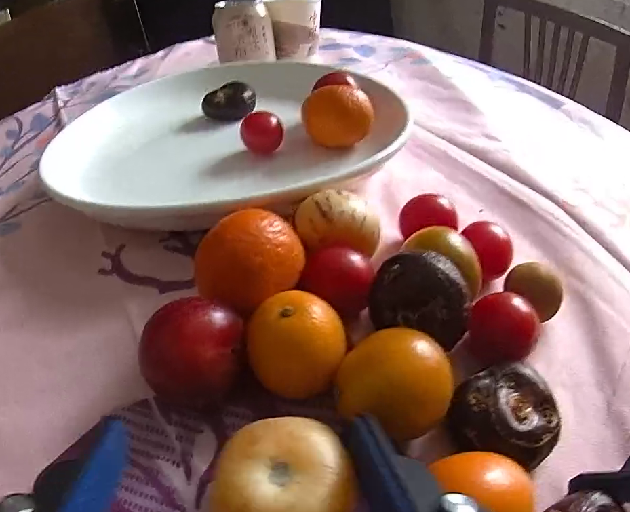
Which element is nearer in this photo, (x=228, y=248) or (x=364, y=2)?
(x=228, y=248)

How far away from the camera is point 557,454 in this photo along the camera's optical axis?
0.127 metres

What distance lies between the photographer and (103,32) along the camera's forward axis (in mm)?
924

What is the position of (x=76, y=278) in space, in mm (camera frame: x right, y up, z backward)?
(-124, -9, -192)

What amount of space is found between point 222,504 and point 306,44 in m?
0.479

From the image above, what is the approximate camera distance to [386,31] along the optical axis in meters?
1.457

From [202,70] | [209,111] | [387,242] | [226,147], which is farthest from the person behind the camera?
[202,70]

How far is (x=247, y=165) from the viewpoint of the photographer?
26.6 cm

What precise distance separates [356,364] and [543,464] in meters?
0.085

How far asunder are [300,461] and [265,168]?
7.75 inches

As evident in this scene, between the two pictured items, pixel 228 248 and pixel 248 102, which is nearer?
pixel 228 248

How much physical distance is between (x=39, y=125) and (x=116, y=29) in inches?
30.38

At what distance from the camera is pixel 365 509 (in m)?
0.116

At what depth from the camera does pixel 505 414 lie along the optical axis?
0.120 meters

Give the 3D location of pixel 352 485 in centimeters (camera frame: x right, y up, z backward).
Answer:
(1.2, -6.0, -9.9)

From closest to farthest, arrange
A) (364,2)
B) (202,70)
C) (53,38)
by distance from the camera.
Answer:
(202,70) < (53,38) < (364,2)

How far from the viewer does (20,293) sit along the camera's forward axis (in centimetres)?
18.5

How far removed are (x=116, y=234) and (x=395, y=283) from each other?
0.158m

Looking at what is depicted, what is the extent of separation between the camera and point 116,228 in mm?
220

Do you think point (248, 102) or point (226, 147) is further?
point (248, 102)

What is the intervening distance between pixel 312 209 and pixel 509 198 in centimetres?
14.8

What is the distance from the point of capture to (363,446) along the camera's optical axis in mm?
99

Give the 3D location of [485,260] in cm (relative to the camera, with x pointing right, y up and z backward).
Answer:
(8.0, 0.0, -18.4)
